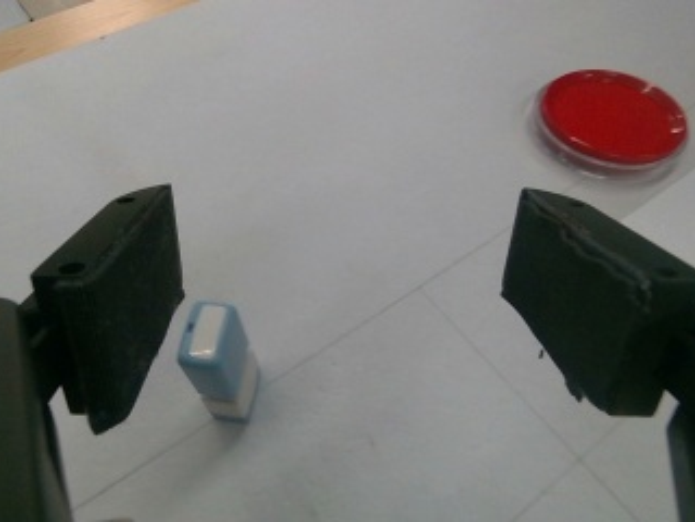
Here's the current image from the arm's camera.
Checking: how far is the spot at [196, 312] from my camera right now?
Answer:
about 5.8 in
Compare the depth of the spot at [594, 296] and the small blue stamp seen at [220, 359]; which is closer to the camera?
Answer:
the spot at [594, 296]
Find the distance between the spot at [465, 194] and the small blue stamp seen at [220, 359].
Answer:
about 6.6 in
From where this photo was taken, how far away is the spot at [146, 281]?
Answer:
about 3.5 in
